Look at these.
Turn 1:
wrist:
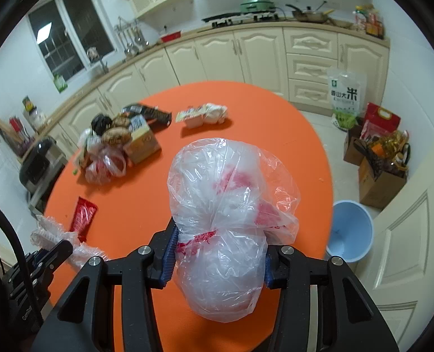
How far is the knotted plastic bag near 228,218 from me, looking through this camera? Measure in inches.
Roughly 3.4 inches.
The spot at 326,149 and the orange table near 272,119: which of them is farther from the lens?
The spot at 326,149.
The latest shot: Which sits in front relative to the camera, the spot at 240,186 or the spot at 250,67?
The spot at 240,186.
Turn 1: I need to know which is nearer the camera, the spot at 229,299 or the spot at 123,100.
The spot at 229,299.
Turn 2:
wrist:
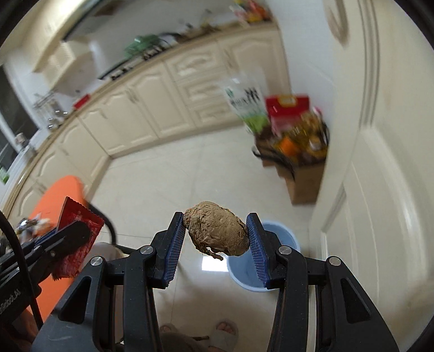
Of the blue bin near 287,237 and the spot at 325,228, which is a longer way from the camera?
The blue bin near 287,237.
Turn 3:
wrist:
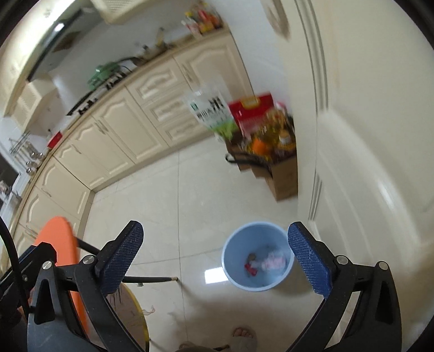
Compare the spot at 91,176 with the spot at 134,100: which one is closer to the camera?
The spot at 134,100.
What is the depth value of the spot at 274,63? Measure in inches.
Roughly 20.0 inches.
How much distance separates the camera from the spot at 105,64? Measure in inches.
Roughly 37.2 inches.
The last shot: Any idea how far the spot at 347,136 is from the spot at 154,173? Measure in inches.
Roughly 54.5 inches.
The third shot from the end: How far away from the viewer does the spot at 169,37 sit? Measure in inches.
Roughly 52.8 inches.
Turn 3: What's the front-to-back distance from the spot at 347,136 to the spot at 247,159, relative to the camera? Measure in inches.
Roughly 22.8 inches.
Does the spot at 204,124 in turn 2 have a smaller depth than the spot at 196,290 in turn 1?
No.
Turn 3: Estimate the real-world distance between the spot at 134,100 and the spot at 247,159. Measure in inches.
Roughly 35.1 inches.
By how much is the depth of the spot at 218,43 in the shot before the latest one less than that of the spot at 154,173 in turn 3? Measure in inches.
21.0 inches.
